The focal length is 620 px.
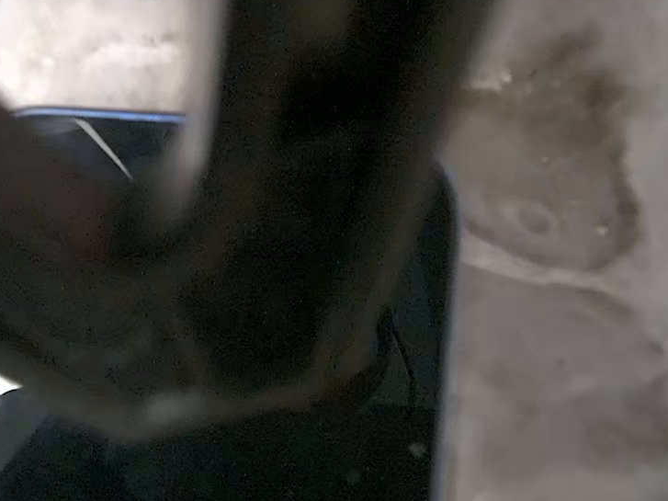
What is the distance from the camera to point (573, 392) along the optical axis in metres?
0.11

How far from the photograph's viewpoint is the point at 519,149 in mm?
106

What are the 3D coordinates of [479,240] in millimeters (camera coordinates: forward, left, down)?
(106, -21, -2)

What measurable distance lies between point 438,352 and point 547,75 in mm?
45

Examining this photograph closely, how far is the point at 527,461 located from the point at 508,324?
0.067 ft

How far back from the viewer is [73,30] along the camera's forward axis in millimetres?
92

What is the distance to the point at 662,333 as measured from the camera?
11.2 cm

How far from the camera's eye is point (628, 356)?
0.11 meters

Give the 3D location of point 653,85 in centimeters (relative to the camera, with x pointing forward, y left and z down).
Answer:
(11.0, -4.7, -2.4)

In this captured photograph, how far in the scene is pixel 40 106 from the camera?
90mm

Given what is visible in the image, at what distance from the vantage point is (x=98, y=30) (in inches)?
3.66

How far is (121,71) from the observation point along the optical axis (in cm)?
9.4

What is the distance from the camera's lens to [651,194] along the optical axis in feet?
0.36

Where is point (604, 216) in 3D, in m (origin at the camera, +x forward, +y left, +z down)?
(0.109, -0.040, -0.005)
